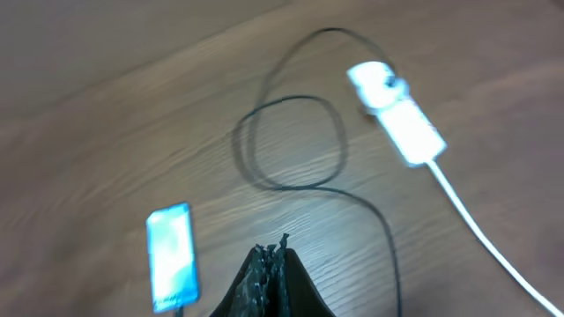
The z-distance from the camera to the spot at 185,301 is 44 centimeters.
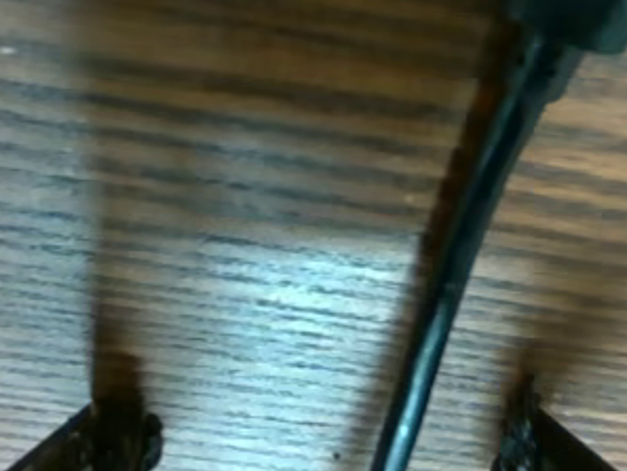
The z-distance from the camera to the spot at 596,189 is 8 centimeters.
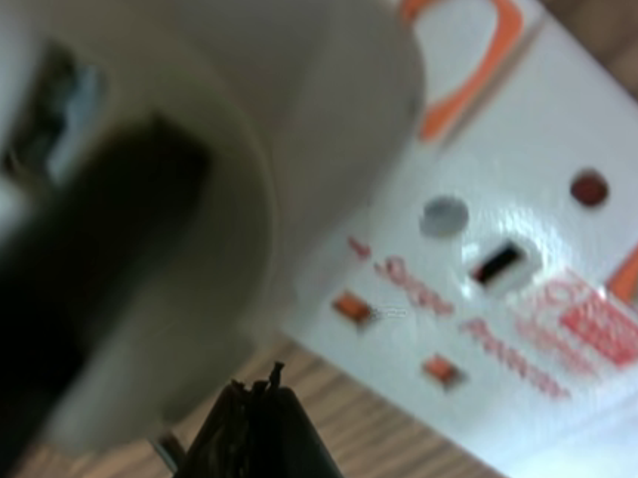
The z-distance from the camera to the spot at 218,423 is 7 centimeters.
